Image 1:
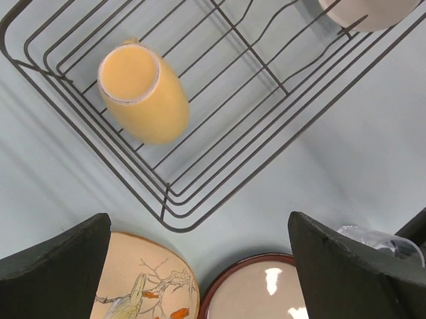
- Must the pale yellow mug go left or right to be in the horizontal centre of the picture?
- right
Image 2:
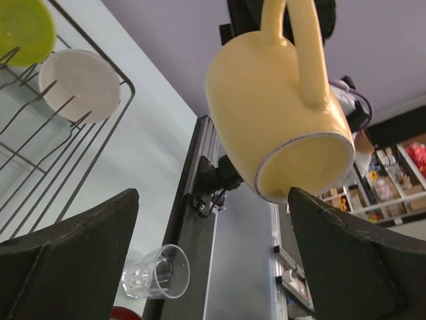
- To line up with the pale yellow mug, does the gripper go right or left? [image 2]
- right
